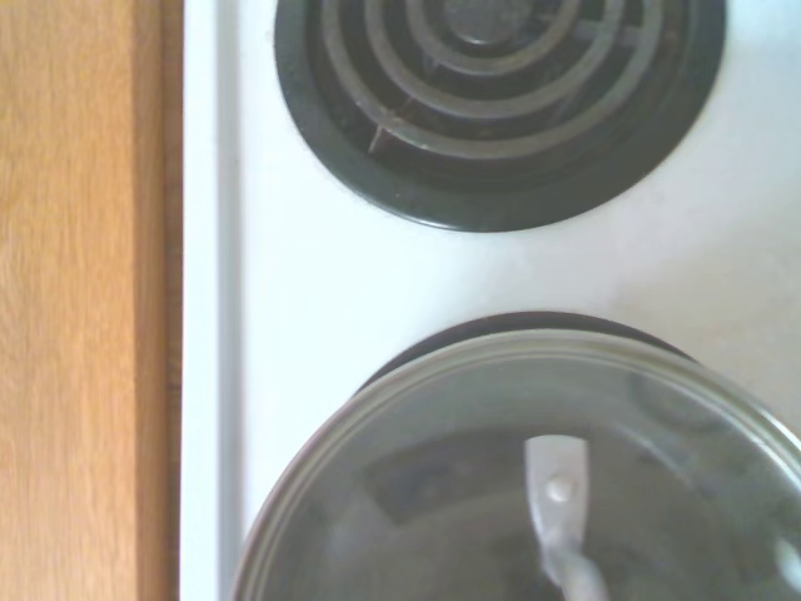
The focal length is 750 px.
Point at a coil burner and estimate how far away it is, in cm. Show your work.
Location: (501, 102)
Endpoints: (292, 115), (696, 115)
Size in the image = 696 − 292 = 404 px
Physical size ≈ 17.0 cm
Distance from the camera = focal length × physical size ÷ size in the image = 750 × 17.0 ÷ 404 = 31.6 cm
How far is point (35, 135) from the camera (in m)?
0.34
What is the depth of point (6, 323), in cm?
32.9
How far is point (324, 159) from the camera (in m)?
0.32
